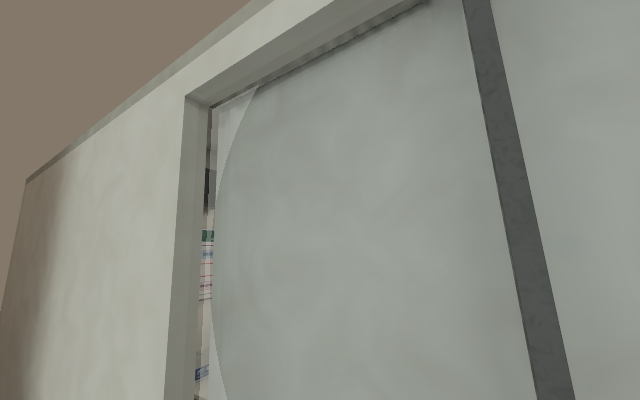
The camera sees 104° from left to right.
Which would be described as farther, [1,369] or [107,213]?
[1,369]

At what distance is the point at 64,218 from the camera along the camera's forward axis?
2.378 m

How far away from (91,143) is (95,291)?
1.345m

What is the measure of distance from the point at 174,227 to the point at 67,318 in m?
1.562

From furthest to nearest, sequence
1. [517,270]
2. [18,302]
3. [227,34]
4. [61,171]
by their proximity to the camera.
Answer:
[18,302] → [61,171] → [227,34] → [517,270]

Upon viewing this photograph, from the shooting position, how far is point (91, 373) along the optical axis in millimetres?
1591

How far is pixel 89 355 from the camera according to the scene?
1645 millimetres

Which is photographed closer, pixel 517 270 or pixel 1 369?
pixel 517 270

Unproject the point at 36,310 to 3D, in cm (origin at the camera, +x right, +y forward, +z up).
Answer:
(-272.5, 243.6, -106.2)

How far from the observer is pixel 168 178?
142.2 centimetres

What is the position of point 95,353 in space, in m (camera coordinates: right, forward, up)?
(-1.419, 1.602, -0.970)

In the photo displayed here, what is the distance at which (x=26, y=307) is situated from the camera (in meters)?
2.647

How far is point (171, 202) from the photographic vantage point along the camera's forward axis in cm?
136.6

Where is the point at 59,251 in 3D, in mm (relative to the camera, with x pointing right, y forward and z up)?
(-2378, 2313, -470)

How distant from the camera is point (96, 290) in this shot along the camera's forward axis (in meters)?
1.736

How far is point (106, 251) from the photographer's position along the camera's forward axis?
1.740 m

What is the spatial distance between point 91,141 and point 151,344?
2.005 m

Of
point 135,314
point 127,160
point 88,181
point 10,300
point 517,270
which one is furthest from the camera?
point 10,300

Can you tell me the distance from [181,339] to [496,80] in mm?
1638

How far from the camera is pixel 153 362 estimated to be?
123.8cm

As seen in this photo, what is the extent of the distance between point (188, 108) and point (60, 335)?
210.2cm

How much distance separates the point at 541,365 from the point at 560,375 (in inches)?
1.24

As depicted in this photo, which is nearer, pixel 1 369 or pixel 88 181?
pixel 88 181
